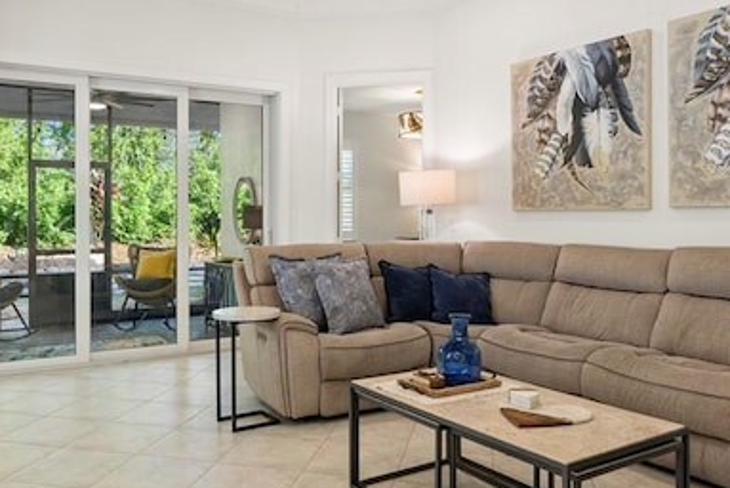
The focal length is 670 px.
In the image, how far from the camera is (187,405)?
402 cm

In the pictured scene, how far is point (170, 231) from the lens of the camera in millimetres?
5429

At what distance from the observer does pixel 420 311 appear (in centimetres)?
448

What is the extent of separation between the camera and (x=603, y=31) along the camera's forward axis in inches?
175

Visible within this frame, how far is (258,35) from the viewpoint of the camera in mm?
5706

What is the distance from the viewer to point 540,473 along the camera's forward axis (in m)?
2.94

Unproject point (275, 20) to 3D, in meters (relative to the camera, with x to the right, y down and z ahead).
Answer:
(-0.80, -1.99, 5.79)

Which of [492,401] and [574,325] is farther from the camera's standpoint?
[574,325]

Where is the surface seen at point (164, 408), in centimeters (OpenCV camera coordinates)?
(-120, 98, 394)

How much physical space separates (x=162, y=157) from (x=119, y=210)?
1.88 feet

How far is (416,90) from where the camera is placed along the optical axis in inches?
261

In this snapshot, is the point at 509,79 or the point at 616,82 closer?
the point at 616,82

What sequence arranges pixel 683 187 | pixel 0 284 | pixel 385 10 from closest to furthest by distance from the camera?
1. pixel 683 187
2. pixel 0 284
3. pixel 385 10

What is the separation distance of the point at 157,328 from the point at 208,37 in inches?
97.8

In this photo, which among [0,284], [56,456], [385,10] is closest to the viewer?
[56,456]

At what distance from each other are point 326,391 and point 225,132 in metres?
2.89

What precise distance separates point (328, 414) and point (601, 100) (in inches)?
104

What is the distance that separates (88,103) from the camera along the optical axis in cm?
499

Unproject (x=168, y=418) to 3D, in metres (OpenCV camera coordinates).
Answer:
(-1.12, 0.99, 3.76)

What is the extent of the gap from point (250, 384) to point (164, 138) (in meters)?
2.36

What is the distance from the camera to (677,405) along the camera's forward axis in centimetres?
295

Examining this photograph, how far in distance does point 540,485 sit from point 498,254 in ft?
6.80
